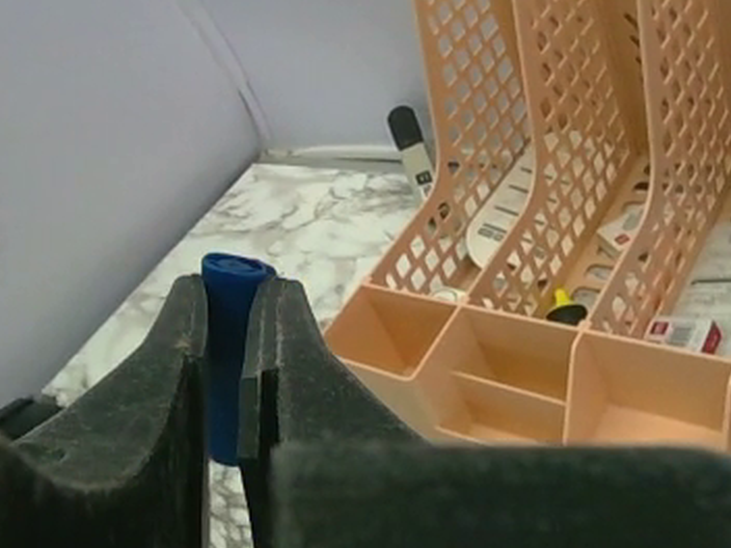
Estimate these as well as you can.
[request] How far does the surface at (333, 127) lie from the point of view of this shot, in centimeters? Round it. Write numbers in words.
[reply] Ninety centimetres.
[request] Between the surface at (688, 169) and the surface at (86, 324), what's the distance, in centimeters? Round it. Write numbers in words.
[reply] Sixty centimetres.
[request] Could you estimate how far the surface at (538, 229) is from the camera, in centimeters? Round it. Write numbers in words.
[reply] Fifty-eight centimetres.
[request] Measure the straight-line distance from the surface at (538, 229) to the surface at (333, 127). Use centimeters. Round it. Write numbers in words.
[reply] Thirty-eight centimetres.
